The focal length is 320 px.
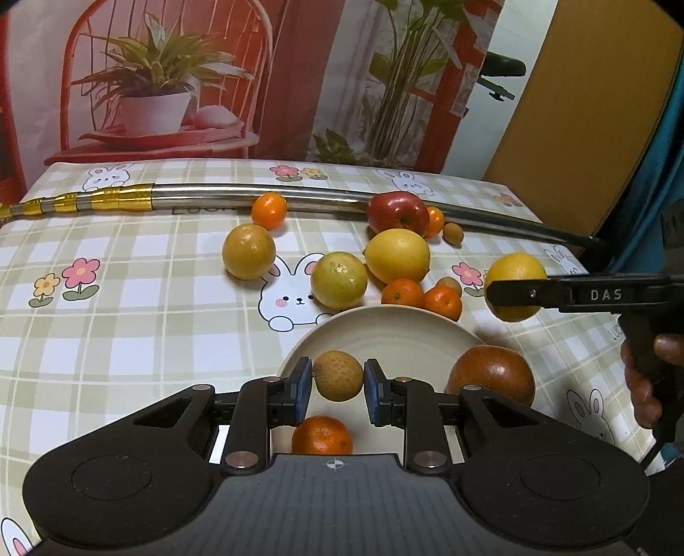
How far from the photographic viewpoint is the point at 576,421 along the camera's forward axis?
221 millimetres

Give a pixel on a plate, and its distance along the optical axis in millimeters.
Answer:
(385, 338), 236 millimeters

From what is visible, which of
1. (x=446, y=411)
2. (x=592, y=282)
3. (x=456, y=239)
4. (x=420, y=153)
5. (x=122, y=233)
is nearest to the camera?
(x=446, y=411)

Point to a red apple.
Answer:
[398, 212]

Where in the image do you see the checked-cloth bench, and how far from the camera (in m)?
(128, 325), 0.200 m

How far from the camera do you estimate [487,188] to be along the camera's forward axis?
22.71 inches

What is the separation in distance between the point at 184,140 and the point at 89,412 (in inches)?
20.86

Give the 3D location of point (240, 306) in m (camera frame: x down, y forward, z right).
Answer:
(0.015, 0.239, -0.073)

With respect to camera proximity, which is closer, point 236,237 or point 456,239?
point 236,237

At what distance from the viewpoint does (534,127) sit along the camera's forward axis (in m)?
0.519

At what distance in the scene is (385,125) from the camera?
0.640 metres

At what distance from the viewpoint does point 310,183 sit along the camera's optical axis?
40.1 cm

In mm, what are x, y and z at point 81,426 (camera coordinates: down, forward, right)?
(87, 138, -160)

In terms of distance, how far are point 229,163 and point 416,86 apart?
1.500 feet

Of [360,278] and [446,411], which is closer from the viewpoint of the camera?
[446,411]

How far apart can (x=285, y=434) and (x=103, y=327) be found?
0.156 m

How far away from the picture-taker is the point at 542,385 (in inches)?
9.74

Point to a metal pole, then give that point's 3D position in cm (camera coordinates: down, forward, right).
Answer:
(228, 194), at (-9.6, 30.6, -11.0)

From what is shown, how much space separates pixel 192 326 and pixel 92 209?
205mm

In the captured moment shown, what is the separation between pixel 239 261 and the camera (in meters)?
0.239

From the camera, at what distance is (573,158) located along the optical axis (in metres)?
0.485
